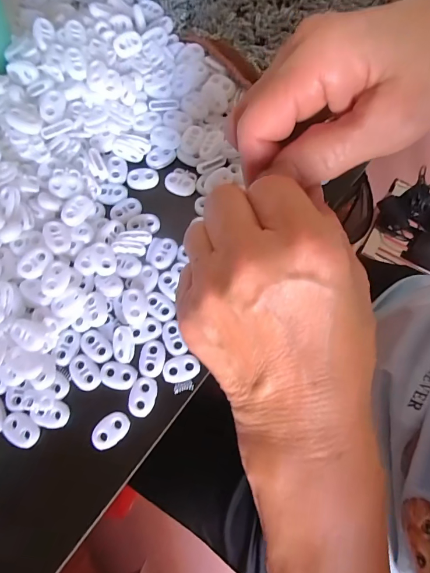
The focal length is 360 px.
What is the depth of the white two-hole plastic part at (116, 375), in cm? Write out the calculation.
Edge pixels: (100, 375), (137, 375)
Real size ≈ 2.3 cm
Size in pixels = 137 − 100 = 37 px
Distance = focal length × real size / size in pixels = 360 × 2.3 / 37 = 22.4 cm
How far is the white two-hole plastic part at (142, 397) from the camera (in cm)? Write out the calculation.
Edge pixels: (148, 377), (137, 417)
Real size ≈ 2.5 cm
Size in pixels = √((148 − 137)² + (417 − 377)²) = 41 px
Distance = focal length × real size / size in pixels = 360 × 2.5 / 41 = 22.0 cm
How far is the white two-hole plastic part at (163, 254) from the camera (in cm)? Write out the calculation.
Edge pixels: (146, 254), (177, 254)
Real size ≈ 2.1 cm
Size in pixels = 177 − 146 = 31 px
Distance = focal length × real size / size in pixels = 360 × 2.1 / 31 = 24.4 cm
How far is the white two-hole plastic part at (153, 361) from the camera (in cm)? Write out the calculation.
Edge pixels: (152, 340), (152, 378)
Real size ≈ 2.3 cm
Size in pixels = 378 − 340 = 38 px
Distance = focal length × real size / size in pixels = 360 × 2.3 / 38 = 21.8 cm
